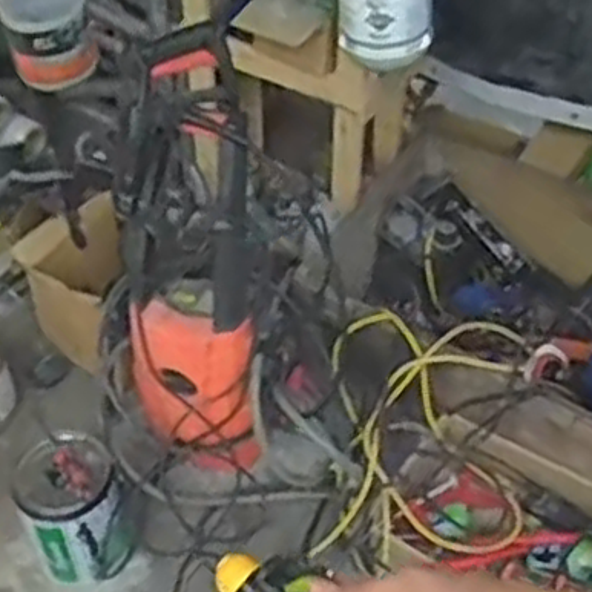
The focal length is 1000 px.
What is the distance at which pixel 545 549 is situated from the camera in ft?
5.35

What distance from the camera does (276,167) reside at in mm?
2109

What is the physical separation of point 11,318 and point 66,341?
153mm

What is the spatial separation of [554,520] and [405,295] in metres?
0.46

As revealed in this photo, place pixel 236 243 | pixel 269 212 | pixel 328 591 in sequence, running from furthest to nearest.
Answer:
pixel 269 212
pixel 236 243
pixel 328 591

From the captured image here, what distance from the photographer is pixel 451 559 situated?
1591mm

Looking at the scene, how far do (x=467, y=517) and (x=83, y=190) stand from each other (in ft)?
3.55

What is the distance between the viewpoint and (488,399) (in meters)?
1.65

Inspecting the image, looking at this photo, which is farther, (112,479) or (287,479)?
(287,479)

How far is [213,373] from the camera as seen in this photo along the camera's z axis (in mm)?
1653

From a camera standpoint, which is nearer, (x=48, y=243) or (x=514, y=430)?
(x=514, y=430)

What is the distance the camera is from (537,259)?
2.09 metres

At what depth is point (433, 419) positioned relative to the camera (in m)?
1.69

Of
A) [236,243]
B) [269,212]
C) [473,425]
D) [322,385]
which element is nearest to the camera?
[236,243]

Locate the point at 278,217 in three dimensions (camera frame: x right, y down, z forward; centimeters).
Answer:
(-3.8, -17.0, 214.7)

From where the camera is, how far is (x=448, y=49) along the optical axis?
2.00 meters

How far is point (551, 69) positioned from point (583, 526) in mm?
848

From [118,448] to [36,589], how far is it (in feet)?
0.89

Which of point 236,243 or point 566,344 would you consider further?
point 566,344

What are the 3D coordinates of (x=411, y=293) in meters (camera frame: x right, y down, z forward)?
(0.209, -0.004, 1.816)

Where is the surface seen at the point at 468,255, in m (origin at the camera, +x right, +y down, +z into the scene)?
(0.319, -0.075, 1.860)

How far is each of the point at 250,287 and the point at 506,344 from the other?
457 millimetres

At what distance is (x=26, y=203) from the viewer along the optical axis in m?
2.24
